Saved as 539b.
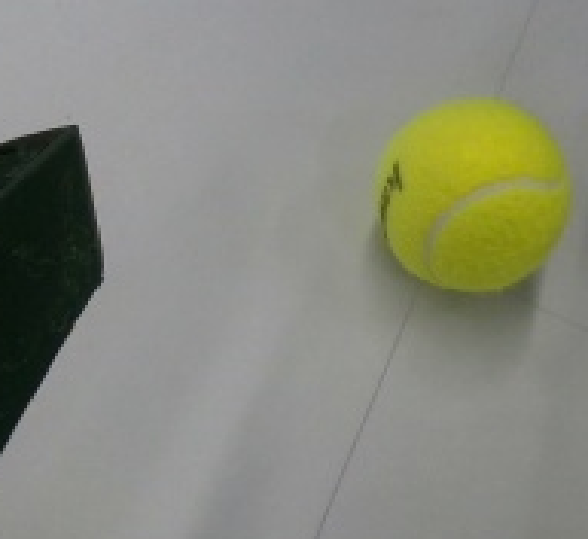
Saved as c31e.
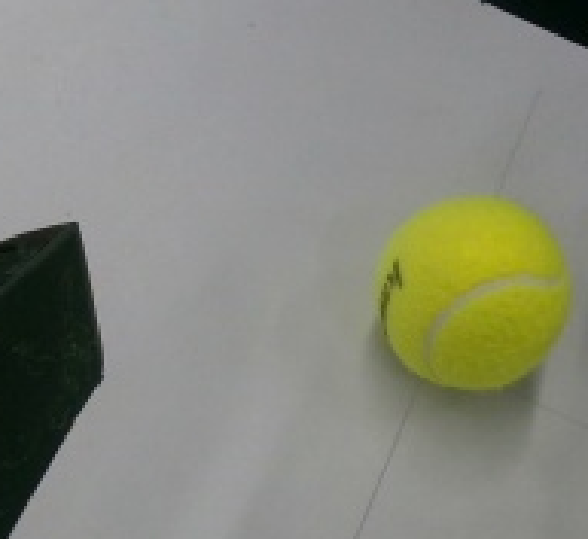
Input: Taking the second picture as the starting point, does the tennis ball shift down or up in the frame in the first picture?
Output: Up
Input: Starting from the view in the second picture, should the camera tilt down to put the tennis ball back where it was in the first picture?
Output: Yes
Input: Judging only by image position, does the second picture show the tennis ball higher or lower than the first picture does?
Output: Lower
